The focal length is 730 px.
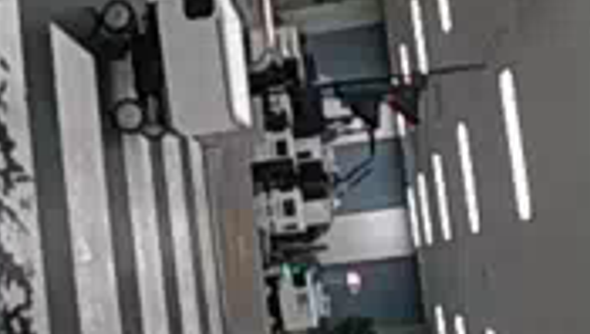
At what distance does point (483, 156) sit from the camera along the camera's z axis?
7.824 meters

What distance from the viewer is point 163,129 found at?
417.4 centimetres

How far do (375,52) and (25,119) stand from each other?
12.971m

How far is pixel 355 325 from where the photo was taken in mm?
14561

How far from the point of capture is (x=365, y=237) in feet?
49.254

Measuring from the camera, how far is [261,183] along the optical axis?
30.748ft

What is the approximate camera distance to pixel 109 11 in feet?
13.539

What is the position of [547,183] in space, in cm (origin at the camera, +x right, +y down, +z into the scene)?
(186.7, 14.1, 572.5)

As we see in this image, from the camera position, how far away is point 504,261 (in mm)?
7452

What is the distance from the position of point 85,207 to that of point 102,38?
1.123 metres

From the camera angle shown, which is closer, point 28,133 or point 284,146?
point 28,133

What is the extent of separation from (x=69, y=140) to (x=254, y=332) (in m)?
4.277

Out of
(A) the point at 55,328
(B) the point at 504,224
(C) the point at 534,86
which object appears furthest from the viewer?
(B) the point at 504,224

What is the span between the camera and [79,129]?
132.50 inches

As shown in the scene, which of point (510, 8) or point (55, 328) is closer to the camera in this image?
point (55, 328)

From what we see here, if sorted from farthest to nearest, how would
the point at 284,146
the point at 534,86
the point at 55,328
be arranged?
the point at 284,146 > the point at 534,86 > the point at 55,328

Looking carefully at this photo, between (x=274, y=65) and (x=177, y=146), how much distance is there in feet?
11.861

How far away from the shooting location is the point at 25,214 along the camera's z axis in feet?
8.608

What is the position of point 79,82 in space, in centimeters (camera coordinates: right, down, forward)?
(-104.2, -40.4, 346.7)

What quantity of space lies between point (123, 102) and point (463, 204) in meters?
6.185

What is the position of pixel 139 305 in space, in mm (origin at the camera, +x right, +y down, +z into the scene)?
(-853, 756, 3887)

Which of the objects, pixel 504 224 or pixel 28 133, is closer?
pixel 28 133

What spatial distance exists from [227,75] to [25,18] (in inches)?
51.27
